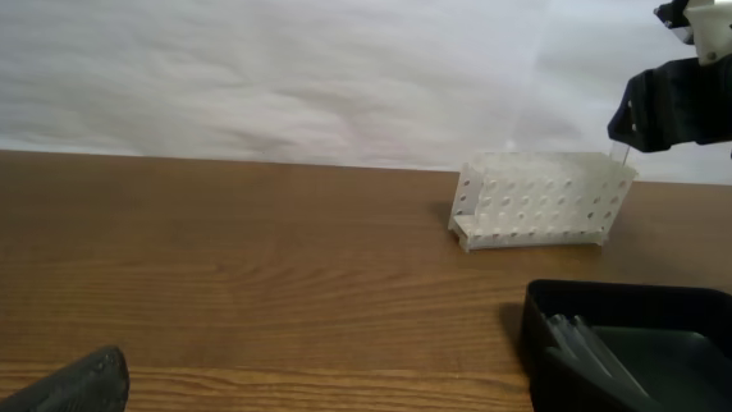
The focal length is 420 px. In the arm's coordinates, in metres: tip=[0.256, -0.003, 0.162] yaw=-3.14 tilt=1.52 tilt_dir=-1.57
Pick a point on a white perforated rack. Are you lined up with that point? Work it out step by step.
White perforated rack: pixel (535, 198)
Going straight down, the gripper lands: below the image
Offset right in the image ≈ 0.219 m
Offset up in the image ≈ 0.335 m
Image right, in the arm's axes = (cos(yaw), sin(yaw)) = (cos(-3.14), sin(-3.14)) = (-1.000, -0.002)
Image up, in the arm's axes = (-sin(yaw), cos(yaw)) = (0.002, -1.000)
Move = offset right * image right + offset up * image up = 0.219 * (-1.000, -0.002) + 0.335 * (0.002, -1.000) = (-0.218, -0.335) m
New position = tip + move = (0.256, -0.003) + (-0.218, -0.335) = (0.038, -0.338) m
Distance to move = sqrt((-0.218)^2 + (-0.335)^2) = 0.400 m
Lined up (within 0.02 m)? 0.400 >= 0.02, so no
